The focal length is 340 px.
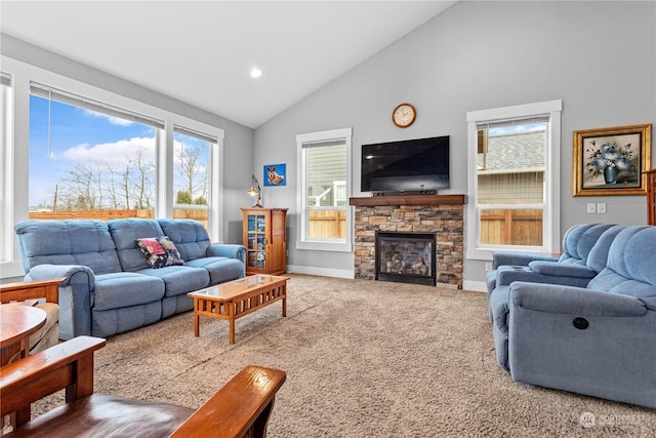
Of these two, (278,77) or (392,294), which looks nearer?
(392,294)

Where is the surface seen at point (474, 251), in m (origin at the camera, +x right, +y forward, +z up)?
(1.89, 4.39, -0.42)

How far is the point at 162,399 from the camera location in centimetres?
175

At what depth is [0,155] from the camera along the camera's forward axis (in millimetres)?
2953

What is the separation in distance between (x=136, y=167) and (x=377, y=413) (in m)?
3.98

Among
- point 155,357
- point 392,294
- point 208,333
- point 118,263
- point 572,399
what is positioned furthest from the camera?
point 392,294

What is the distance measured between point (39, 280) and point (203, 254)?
1.88 metres

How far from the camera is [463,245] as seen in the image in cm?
446

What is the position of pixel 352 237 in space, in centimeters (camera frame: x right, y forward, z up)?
(37, 519, -28)

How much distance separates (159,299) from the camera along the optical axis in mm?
2971

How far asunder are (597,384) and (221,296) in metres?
2.31

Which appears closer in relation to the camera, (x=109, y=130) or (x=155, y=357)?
(x=155, y=357)

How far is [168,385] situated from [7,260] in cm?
231

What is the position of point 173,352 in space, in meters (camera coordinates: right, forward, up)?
(-1.07, 2.35, -0.92)

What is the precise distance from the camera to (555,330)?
5.90 feet

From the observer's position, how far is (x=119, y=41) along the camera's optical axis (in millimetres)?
3395

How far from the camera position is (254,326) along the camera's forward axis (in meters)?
2.87

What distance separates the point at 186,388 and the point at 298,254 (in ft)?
12.6

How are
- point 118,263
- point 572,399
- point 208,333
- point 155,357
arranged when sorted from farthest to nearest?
point 118,263 → point 208,333 → point 155,357 → point 572,399

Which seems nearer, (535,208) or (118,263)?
(118,263)

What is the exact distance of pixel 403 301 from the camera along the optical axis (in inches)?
150

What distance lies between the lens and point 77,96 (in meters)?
3.50

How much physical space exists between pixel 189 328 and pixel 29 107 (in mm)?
2523
